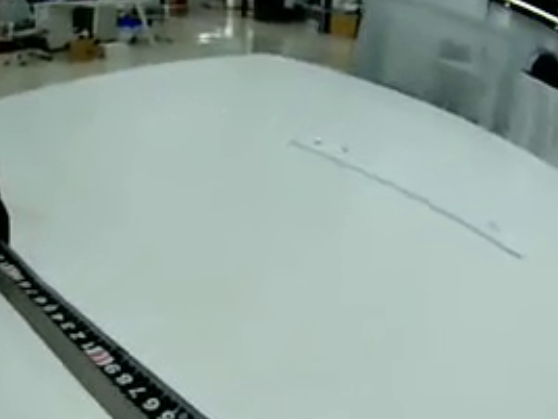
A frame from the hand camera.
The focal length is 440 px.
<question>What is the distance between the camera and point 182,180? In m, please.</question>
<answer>0.375m</answer>
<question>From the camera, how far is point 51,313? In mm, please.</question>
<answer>214mm</answer>
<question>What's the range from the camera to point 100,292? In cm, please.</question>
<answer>24.1cm</answer>
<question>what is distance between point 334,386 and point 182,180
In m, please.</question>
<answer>0.226m</answer>
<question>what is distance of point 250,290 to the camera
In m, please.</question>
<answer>0.269m</answer>
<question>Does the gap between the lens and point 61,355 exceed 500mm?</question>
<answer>no</answer>
